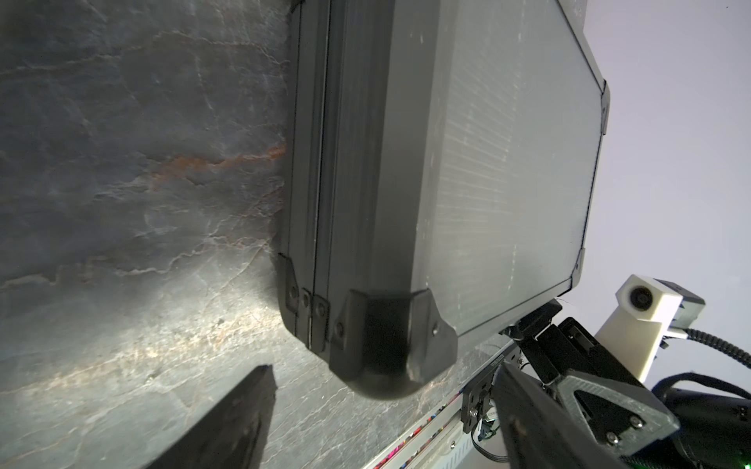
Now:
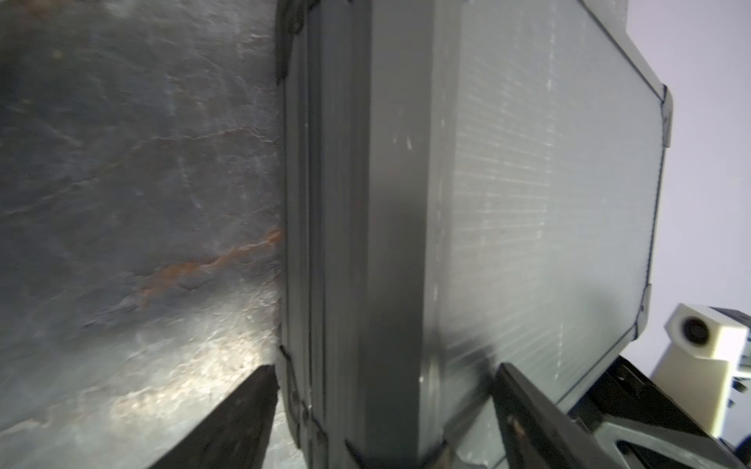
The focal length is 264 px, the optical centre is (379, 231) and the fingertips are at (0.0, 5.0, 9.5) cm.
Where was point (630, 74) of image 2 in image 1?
[581, 63]
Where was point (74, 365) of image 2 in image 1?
[85, 231]
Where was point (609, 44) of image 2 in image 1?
[569, 33]
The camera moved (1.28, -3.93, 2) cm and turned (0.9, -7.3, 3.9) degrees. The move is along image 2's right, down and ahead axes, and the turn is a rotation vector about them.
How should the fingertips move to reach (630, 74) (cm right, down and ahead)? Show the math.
Same point in image 1: (581, 63)
Lens distortion: small
With the camera's turn undone = (581, 63) rotated by (-0.9, 7.3, -3.9) degrees = (624, 34)
Disparity in y = 34 − 74 = -40 px
Pixels from centre = 34 − 231 = -197 px
Depth = (focal length × move down − pixels from centre × move ahead) / disparity = (264 × (-3.93) − (-197) × 2) / (-40) = (-1037.52 − (-394)) / (-40) = -643.52 / (-40) = 16.1 cm
Right of the camera ≈ 15.4 cm
Down from the camera ≈ -9.0 cm
Offset = (right, down, depth) − fingertips = (15.4, -9.0, 16.1) − (0.0, 5.0, 9.5) = (15.4, -14.0, 6.6) cm
Would the fingertips close on that exact spot? no
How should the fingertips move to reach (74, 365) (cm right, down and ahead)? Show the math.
Same point in image 1: (85, 231)
Lens distortion: small
With the camera's turn undone = (85, 231) rotated by (-0.9, 7.3, -3.9) degrees = (152, 252)
Disparity in y = 252 − 365 = -113 px
Pixels from centre = 252 − 231 = 21 px
Depth = (focal length × move down − pixels from centre × move ahead) / disparity = (264 × (-3.93) − 21 × 2) / (-113) = (-1037.52 − 42) / (-113) = -1079.52 / (-113) = 9.6 cm
Right of the camera ≈ -11.1 cm
Down from the camera ≈ 4.6 cm
Offset = (right, down, depth) − fingertips = (-11.1, 4.6, 9.6) − (0.0, 5.0, 9.5) = (-11.1, -0.4, 0.1) cm
Would the fingertips close on that exact spot? no
